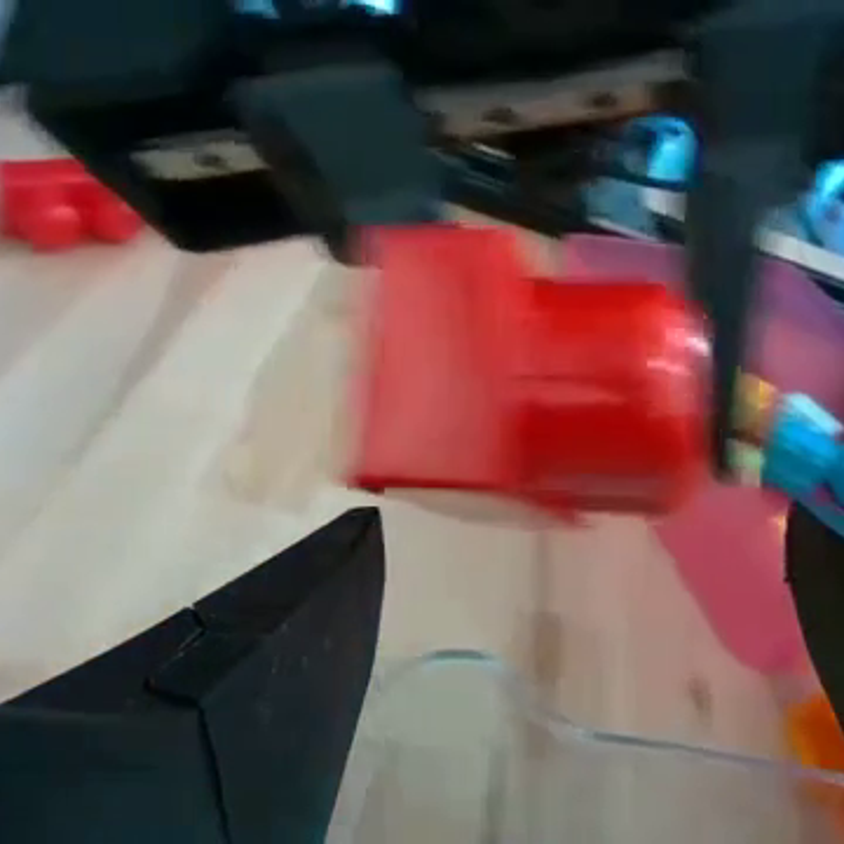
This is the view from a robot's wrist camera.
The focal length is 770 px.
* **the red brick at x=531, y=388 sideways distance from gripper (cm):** 1 to the left
